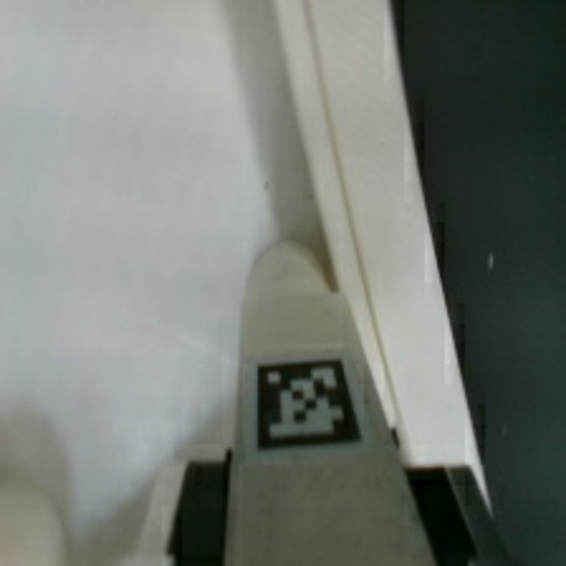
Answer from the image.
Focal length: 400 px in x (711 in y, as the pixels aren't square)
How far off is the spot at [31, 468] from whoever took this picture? About 5.8 inches.
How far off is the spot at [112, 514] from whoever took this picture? About 6.0 inches.
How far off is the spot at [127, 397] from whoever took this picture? About 5.8 inches.
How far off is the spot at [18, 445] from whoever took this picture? About 5.7 inches.
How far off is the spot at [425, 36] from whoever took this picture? About 5.5 inches.
